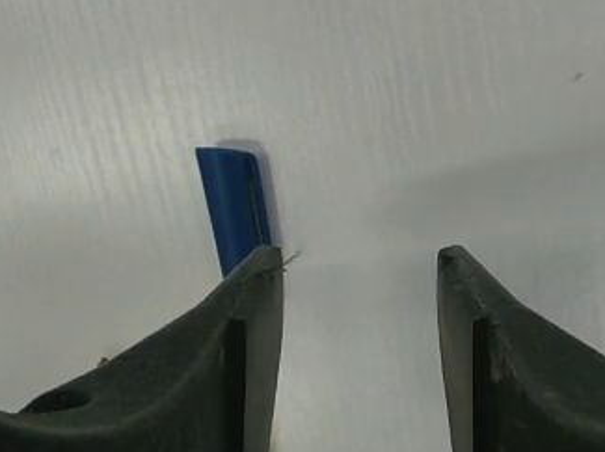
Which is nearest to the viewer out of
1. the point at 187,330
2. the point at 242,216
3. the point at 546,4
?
the point at 187,330

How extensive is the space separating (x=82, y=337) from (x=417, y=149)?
0.110 m

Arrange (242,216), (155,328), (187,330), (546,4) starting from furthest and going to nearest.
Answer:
(155,328) → (242,216) → (546,4) → (187,330)

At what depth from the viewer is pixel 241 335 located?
101 millimetres

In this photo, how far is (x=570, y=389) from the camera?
0.249ft

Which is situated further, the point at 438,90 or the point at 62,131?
the point at 62,131

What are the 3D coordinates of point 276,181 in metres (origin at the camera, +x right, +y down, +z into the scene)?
(-0.006, -0.012, 0.191)

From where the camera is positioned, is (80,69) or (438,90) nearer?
(438,90)

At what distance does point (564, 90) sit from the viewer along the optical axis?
6.65 inches

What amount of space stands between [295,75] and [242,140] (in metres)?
0.022

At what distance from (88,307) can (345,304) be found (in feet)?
0.242

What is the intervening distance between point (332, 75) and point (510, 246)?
0.062 m

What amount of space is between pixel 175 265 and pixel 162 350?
11.0 centimetres

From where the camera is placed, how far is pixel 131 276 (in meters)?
0.207

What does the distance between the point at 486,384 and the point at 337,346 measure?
111 millimetres

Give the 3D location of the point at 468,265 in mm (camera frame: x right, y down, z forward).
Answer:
(29, 7, 129)

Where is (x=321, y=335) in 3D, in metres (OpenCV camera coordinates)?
(0.005, 0.029, 0.198)

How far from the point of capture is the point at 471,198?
18.0cm

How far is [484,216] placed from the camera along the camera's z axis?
18.0 centimetres

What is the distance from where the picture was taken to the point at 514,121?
0.173 meters

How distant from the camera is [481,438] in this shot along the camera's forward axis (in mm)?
92

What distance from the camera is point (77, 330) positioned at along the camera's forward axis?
0.215 m

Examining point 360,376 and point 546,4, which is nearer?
point 546,4
